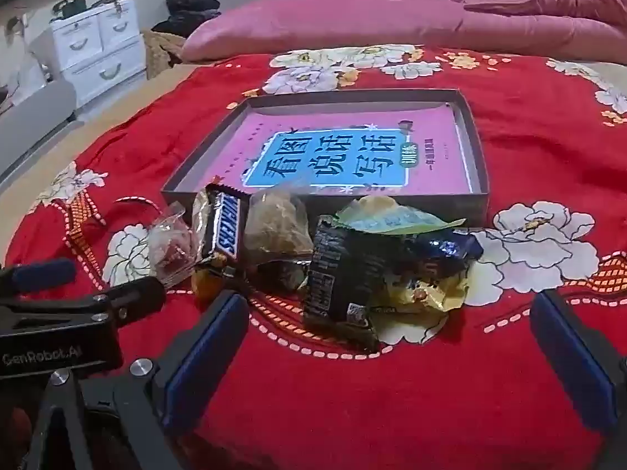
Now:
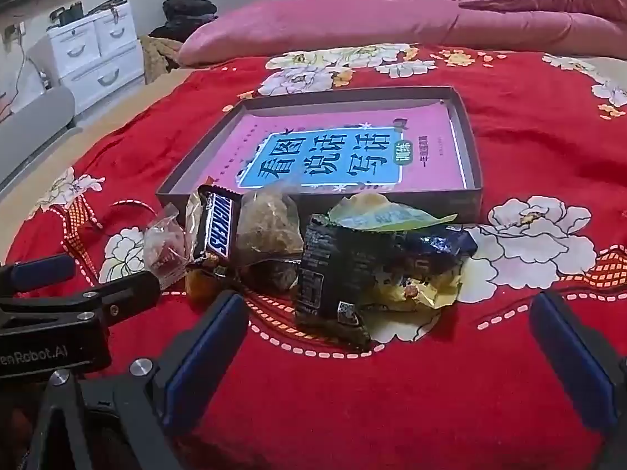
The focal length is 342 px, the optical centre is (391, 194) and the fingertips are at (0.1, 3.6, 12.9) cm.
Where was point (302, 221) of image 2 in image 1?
[311, 223]
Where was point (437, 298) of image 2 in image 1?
[445, 301]
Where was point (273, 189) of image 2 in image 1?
[281, 190]
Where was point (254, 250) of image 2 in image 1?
[263, 251]
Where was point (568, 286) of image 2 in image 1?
[572, 291]
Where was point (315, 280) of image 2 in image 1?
[325, 282]
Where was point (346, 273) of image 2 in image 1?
[357, 276]
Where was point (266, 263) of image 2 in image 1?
[274, 263]
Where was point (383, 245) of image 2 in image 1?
[393, 248]
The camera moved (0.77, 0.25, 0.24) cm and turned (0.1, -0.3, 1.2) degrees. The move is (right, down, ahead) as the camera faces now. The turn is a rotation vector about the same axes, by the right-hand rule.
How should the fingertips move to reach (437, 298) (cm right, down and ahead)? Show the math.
Match in image 1: (445, 301)
Lens distortion: too large to triangulate
Depth ≈ 19.1 cm
Right of the camera ≈ 2.7 cm
Down from the camera ≈ 6.0 cm
Offset = (right, down, depth) - fingertips = (2.7, 6.0, 19.1) - (0.1, 3.6, 12.9) = (2.6, 2.4, 6.2) cm
Between the fingers? no
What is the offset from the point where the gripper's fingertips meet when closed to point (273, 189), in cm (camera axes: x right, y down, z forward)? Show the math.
Match in image 1: (281, 190)
Lens distortion: too large to triangulate
Depth ≈ 24.3 cm
Right of the camera ≈ -8.8 cm
Down from the camera ≈ -0.3 cm
Offset = (right, down, depth) - fingertips = (-8.8, -0.3, 24.3) - (0.1, 3.6, 12.9) = (-8.9, -3.9, 11.4) cm
Between the fingers? no
